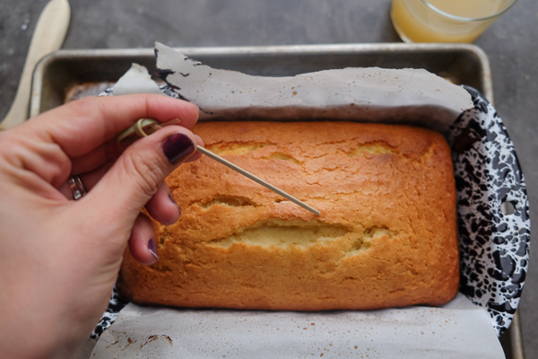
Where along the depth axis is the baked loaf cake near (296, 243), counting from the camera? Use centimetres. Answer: Around 26.8 cm.
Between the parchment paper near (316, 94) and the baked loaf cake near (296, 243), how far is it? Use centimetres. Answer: Roughly 9.8 cm in a straight line.
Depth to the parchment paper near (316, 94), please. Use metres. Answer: Its depth is about 0.280 m.
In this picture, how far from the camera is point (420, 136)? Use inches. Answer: About 11.2 in.
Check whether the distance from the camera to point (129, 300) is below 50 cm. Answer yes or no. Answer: yes
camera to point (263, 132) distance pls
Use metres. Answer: Depth: 0.284 m.
